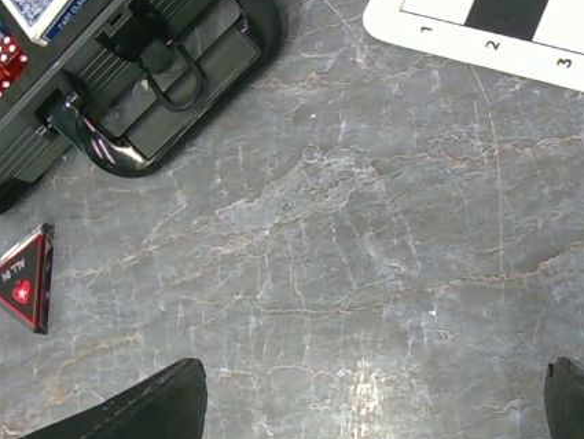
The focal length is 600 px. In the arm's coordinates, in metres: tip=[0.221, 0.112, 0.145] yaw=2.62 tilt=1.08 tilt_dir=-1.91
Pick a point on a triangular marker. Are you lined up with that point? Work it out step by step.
Triangular marker: pixel (17, 280)
Going straight down, the gripper lands at: (473, 381)
Offset right in the image ≈ -0.282 m
Offset up in the image ≈ 0.065 m
Image right, in the arm's axes = (cos(yaw), sin(yaw)) = (cos(2.62), sin(2.62)) = (-0.867, 0.498)
Image up, in the arm's axes = (-sin(yaw), cos(yaw)) = (-0.498, -0.867)
Move = offset right × image right + offset up × image up = -0.282 × (-0.867, 0.498) + 0.065 × (-0.498, -0.867) = (0.212, -0.197) m
Goal = tip + move = (0.221, 0.112) + (0.212, -0.197) = (0.433, -0.085) m
Distance to move = √(0.212² + (-0.197)²) = 0.289 m
Lined up (within 0.02 m)? 0.289 ≥ 0.02, so no
